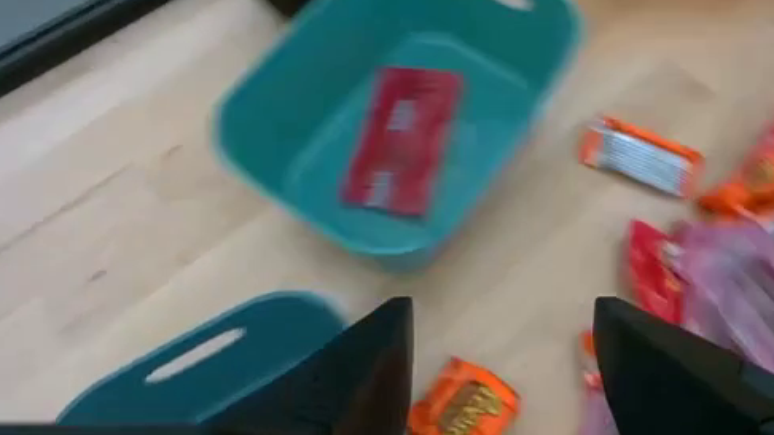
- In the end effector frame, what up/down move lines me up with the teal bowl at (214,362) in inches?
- down 3.8 inches
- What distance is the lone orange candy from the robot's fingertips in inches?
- 10.6 inches
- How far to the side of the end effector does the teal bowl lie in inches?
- left 5.3 inches
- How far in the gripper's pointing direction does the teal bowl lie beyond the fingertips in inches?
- 5.0 inches
